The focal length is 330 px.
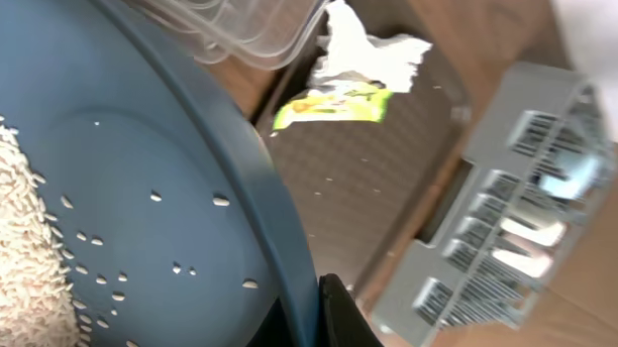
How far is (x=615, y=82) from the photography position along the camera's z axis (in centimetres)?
62.1

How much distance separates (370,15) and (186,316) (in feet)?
0.988

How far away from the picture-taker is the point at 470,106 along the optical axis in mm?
477

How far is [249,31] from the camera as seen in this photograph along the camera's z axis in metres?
0.260

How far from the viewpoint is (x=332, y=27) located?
25.8cm

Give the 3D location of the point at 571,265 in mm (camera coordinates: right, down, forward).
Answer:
(680, 239, 840)

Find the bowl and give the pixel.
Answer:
[166,143]

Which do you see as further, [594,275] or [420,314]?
[594,275]

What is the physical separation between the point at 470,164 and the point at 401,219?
0.140 meters

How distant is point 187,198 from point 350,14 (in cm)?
21.5

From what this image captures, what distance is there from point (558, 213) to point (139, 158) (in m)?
0.777

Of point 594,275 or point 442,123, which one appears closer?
point 442,123

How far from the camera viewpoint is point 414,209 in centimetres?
50.7

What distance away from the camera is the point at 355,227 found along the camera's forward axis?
17.38 inches

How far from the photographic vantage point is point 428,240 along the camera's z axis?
1.728ft

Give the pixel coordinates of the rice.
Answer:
(13, 243)

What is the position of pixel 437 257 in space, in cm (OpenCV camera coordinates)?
(20.0, 13.1, 50.6)

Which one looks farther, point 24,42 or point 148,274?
point 148,274

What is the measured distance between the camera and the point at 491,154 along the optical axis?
0.484 meters
